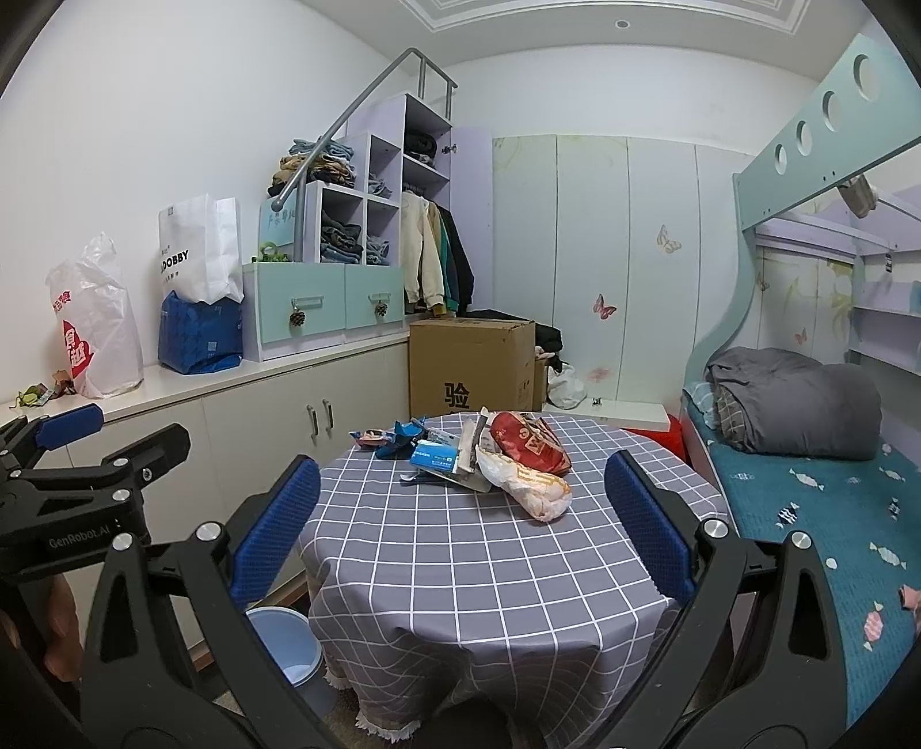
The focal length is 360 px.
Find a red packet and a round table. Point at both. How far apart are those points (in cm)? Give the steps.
Red packet: at (527, 439), depth ≈ 49.6 cm
Round table: at (461, 553), depth ≈ 32.9 cm
Offset across the image ≈ 12.7 cm
Depth offset = 49.6 − 32.9 = 16.7 cm
Distance = √(offset across the image² + depth offset²) = √(12.7² + 16.7²) = 21.0 cm
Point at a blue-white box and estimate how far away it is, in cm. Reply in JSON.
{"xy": [436, 460], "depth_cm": 46.6}
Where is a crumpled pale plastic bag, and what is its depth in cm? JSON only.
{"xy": [533, 481], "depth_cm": 38.9}
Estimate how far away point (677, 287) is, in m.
1.586
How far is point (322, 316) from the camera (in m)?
1.146
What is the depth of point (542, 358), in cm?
166.1
